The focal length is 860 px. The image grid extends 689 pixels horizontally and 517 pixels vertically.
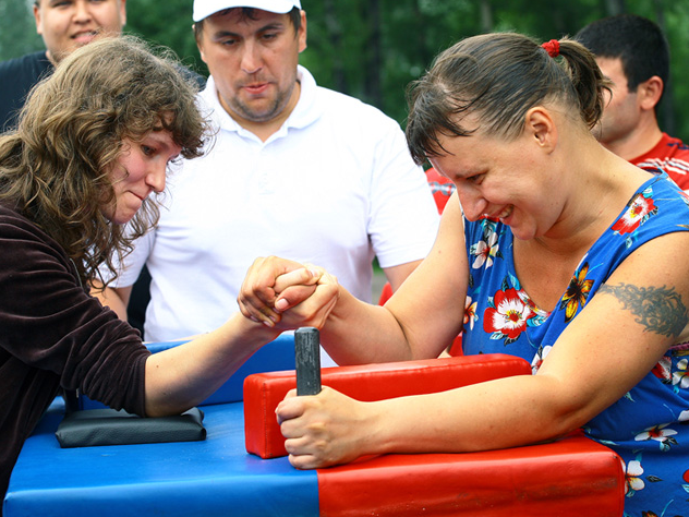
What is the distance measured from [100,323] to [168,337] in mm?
1276

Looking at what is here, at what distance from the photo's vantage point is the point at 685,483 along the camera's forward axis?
185 cm

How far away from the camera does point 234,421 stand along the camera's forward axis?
1.97 metres

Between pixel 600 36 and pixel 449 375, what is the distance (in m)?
2.38

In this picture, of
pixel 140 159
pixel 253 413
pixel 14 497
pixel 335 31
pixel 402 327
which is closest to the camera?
pixel 14 497

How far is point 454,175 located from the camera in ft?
6.58

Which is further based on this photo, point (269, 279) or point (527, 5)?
point (527, 5)

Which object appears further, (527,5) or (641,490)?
(527,5)

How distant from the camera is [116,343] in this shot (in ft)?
6.06

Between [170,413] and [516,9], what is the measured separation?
2573 cm

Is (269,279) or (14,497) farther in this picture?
(269,279)

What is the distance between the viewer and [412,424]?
1.61 metres

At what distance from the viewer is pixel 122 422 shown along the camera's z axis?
178cm

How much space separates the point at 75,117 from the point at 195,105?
0.37m

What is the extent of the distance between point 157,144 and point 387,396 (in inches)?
32.8

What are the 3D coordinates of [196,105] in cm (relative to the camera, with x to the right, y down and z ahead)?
(-39, -40, 227)

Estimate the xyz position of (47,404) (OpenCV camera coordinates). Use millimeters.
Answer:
(-664, 325, 1910)

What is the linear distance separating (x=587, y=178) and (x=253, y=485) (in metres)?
1.08

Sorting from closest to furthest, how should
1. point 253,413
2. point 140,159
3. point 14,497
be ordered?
point 14,497
point 253,413
point 140,159

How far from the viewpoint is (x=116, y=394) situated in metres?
1.85

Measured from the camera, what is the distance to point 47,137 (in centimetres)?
193

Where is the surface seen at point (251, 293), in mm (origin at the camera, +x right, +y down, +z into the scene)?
(-215, 82, 1983)

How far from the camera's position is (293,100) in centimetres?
333
